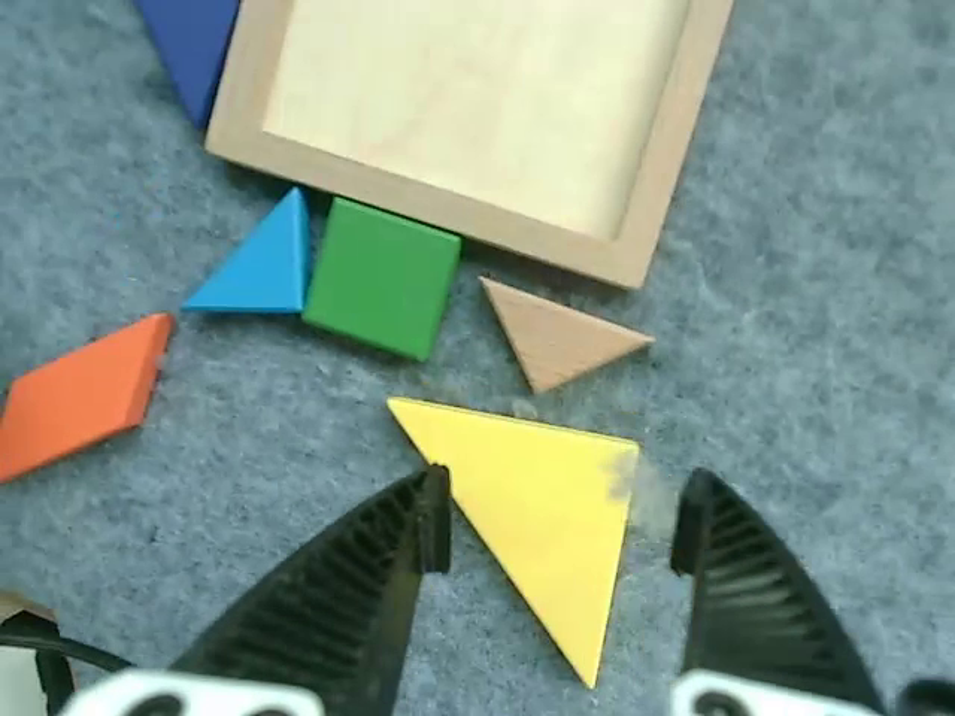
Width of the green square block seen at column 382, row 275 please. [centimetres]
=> About 3.5 cm
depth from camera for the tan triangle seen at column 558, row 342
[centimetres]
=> About 17.5 cm
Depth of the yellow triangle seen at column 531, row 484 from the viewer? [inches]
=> About 7.1 in
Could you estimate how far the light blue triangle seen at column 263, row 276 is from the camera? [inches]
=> About 7.1 in
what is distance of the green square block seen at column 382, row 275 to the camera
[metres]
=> About 0.176 m
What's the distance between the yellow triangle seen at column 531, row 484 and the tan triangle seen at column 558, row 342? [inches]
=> About 1.5 in
